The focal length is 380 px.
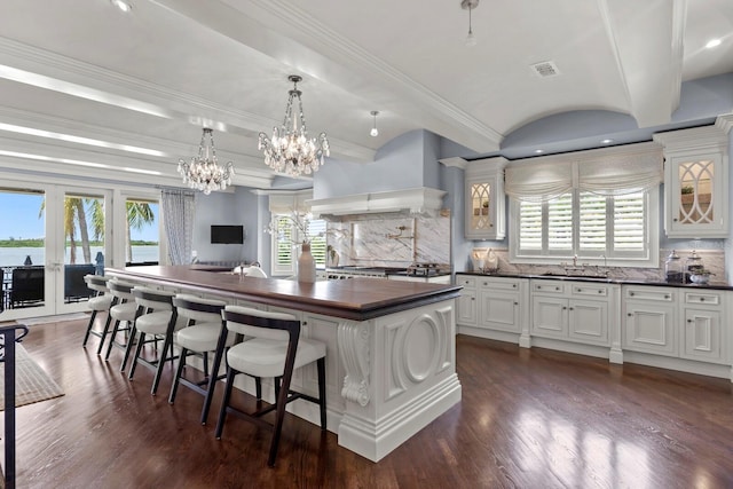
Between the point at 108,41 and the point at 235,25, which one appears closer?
the point at 235,25

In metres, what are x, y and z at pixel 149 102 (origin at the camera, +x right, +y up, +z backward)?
(-1.99, 1.30, -3.46)

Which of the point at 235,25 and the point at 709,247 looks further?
the point at 709,247

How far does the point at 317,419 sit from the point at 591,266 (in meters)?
4.20

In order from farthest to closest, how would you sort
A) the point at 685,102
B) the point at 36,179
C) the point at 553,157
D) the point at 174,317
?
the point at 36,179 > the point at 553,157 > the point at 685,102 > the point at 174,317

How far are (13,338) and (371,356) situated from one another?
1897 millimetres

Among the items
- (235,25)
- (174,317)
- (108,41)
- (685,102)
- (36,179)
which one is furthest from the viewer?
(36,179)

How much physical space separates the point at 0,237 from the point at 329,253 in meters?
5.50

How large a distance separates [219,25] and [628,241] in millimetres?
5077

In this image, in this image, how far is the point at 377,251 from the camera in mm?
6492

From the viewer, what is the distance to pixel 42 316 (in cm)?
670

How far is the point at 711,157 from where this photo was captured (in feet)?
13.2

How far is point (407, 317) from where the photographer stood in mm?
2652

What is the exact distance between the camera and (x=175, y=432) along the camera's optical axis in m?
2.71

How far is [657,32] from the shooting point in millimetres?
2371

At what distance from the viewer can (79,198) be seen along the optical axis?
23.3ft

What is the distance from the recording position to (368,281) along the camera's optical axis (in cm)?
356

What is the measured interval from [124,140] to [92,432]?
3725mm

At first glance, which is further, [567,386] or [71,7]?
[567,386]

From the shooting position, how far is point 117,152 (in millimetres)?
6062

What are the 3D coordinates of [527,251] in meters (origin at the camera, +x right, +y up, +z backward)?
(2.39, -0.10, -5.61)

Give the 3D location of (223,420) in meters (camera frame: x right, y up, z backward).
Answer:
(-1.00, -1.24, -2.65)

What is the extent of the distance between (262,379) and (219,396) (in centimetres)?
45
